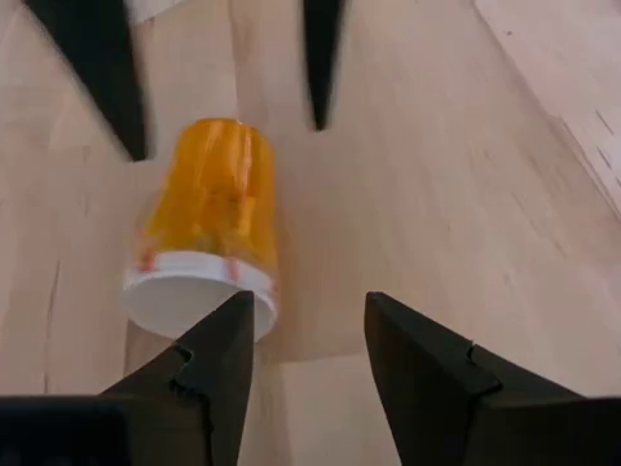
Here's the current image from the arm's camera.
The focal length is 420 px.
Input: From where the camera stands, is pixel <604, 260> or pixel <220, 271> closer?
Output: Pixel <220, 271>
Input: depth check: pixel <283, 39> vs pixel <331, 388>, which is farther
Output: Pixel <283, 39>
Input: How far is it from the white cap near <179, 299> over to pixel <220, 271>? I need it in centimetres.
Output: Approximately 1.4 cm
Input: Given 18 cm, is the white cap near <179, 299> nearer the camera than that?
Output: Yes
